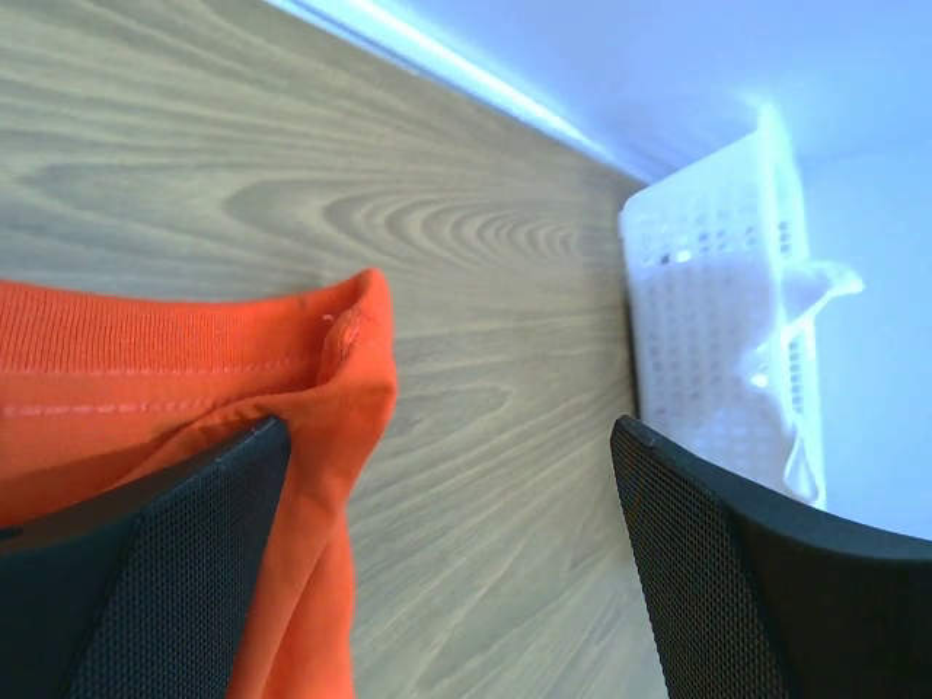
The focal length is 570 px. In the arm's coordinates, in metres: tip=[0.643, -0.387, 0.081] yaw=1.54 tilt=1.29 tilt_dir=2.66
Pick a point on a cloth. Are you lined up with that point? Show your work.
Cloth: pixel (118, 386)
Where the gripper would land, going straight down: (371, 431)
Offset right in the image ≈ -0.061 m
Offset up in the image ≈ 0.007 m
Image right, in the arm's axes = (cos(yaw), sin(yaw)) = (cos(1.54), sin(1.54)) = (0.031, 1.000)
Image up, in the arm's axes = (-sin(yaw), cos(yaw)) = (-1.000, 0.031)
Move = offset right · image right + offset up · image up = -0.061 · (0.031, 1.000) + 0.007 · (-1.000, 0.031) = (-0.009, -0.061) m
Target = tip + move = (0.643, -0.387) + (-0.009, -0.061) = (0.634, -0.448) m
Length of the move = √((-0.009)² + (-0.061)²) = 0.062 m
Lined up (within 0.02 m)? 0.062 ≥ 0.02, so no
